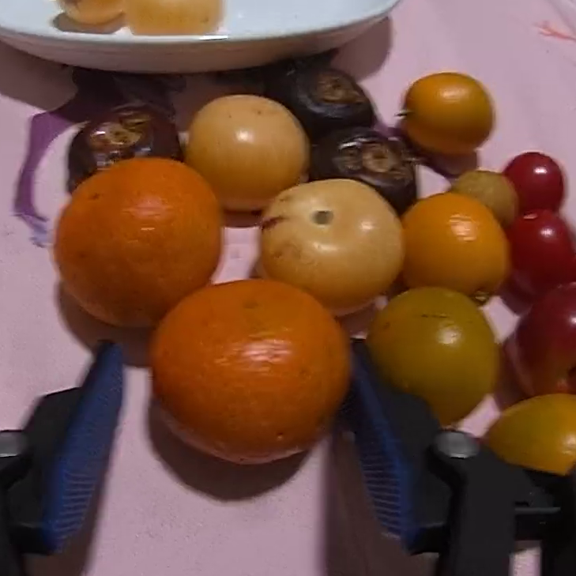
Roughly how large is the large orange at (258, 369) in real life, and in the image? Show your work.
Physical span ≈ 4.3 cm
Edges: (152, 378), (349, 363)
Apparent span = √((349 − 152)² + (378 − 363)²) = 198 px
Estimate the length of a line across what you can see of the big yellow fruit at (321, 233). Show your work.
Physical span ≈ 4.0 cm
Edges: (269, 205), (397, 275)
Apparent span = √((397 − 269)² + (275 − 205)²) = 146 px
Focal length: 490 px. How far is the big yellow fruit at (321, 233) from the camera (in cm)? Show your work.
Distance = focal length × physical span ÷ apparent span = 490 × 4.0 ÷ 146 = 13.4 cm
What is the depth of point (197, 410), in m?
0.093
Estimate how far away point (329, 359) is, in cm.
10.0
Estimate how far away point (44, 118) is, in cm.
18.8
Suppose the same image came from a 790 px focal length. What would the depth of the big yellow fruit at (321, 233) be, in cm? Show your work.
Distance = focal length × physical span ÷ apparent span = 790 × 4.0 ÷ 146 = 21.6 cm
